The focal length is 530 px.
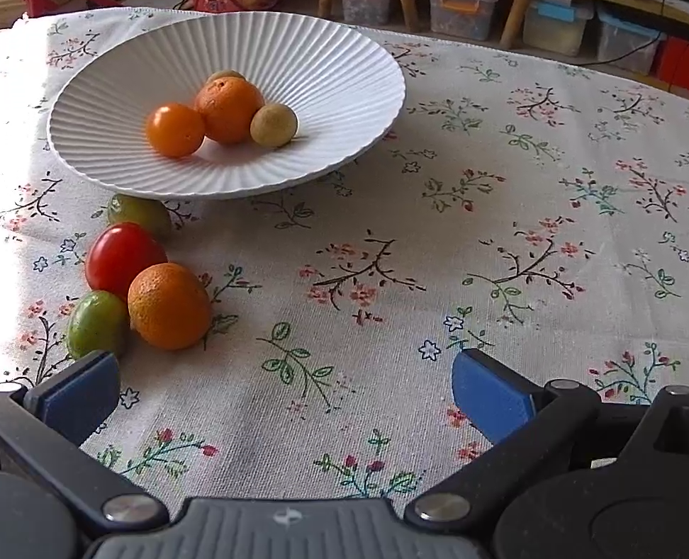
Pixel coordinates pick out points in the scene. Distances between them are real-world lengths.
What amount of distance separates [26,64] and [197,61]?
19.7 centimetres

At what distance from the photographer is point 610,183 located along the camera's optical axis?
0.296 metres

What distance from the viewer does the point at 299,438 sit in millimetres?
193

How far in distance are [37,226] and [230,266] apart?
12.2 cm

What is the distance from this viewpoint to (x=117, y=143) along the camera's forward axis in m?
0.276

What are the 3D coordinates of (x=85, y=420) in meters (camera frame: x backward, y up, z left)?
(-0.097, -0.030, 0.053)

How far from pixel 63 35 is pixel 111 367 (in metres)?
0.449

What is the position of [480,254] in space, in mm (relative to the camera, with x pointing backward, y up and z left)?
(-257, 11, -68)

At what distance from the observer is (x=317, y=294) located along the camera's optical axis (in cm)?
23.7

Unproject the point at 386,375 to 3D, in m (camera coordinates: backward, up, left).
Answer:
(-0.212, -0.039, -0.017)

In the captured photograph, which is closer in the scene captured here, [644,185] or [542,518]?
[542,518]

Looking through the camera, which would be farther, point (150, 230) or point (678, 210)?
point (678, 210)

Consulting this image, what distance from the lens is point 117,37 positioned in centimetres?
41.2

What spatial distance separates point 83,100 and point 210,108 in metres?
0.087

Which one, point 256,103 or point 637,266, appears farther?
point 256,103

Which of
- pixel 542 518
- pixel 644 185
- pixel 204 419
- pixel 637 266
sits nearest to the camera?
pixel 542 518

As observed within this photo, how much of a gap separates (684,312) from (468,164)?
15.3 centimetres

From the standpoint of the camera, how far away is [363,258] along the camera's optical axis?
25.2 cm

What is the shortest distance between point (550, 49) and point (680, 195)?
971 mm

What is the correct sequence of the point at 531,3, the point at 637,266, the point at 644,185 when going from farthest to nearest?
the point at 531,3
the point at 644,185
the point at 637,266

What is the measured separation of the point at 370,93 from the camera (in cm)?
29.4

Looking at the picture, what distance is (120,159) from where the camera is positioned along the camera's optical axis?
0.858 ft

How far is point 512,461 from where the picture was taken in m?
0.070
